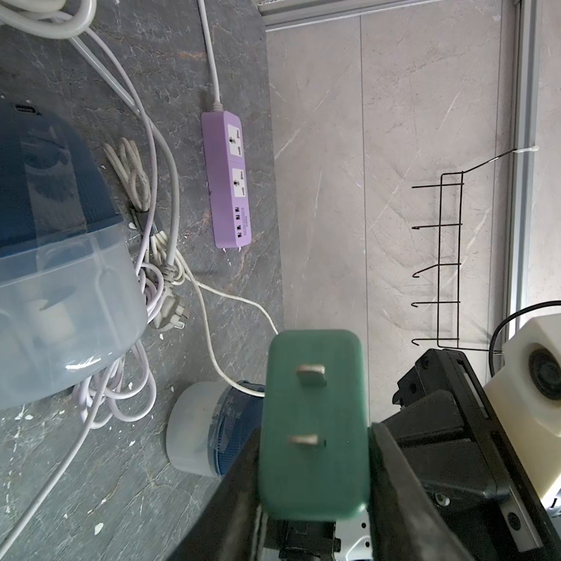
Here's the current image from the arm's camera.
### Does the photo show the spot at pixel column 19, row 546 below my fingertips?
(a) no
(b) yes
b

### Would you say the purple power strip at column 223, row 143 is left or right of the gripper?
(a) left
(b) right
a

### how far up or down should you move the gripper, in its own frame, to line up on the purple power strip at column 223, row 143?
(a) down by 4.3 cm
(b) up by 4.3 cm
b

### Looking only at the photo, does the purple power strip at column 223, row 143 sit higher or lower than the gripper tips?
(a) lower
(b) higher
b

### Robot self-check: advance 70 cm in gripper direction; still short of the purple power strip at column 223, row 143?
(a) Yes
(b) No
b

